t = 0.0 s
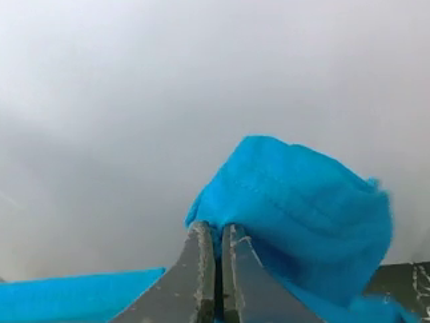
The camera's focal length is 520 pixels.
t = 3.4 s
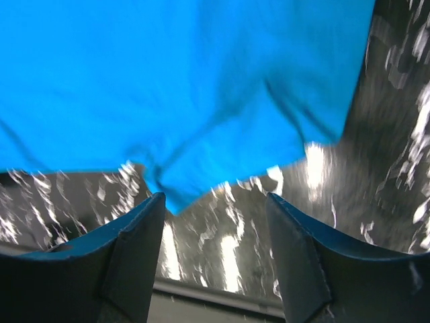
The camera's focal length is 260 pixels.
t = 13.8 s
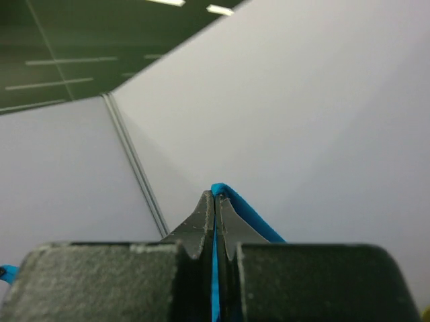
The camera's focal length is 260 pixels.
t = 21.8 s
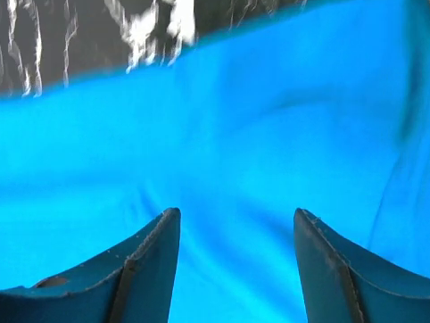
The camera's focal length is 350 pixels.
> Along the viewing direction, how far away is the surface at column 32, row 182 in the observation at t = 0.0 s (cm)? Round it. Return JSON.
{"result_cm": 67}
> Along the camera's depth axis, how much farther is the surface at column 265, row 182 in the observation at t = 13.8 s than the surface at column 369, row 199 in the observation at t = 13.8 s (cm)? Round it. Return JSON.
{"result_cm": 14}
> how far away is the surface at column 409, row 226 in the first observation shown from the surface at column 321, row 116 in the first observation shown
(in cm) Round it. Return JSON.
{"result_cm": 21}
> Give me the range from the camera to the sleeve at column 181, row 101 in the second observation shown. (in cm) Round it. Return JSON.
{"result_cm": 25}
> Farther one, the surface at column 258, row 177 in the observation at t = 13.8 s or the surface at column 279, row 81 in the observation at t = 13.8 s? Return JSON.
{"result": "surface at column 258, row 177 in the observation at t = 13.8 s"}
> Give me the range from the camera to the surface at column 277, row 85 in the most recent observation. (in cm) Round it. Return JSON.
{"result_cm": 20}
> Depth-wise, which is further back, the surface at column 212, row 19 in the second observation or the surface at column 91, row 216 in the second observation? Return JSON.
{"result": "surface at column 91, row 216 in the second observation"}
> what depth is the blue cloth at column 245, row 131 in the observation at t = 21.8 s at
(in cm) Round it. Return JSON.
{"result_cm": 22}
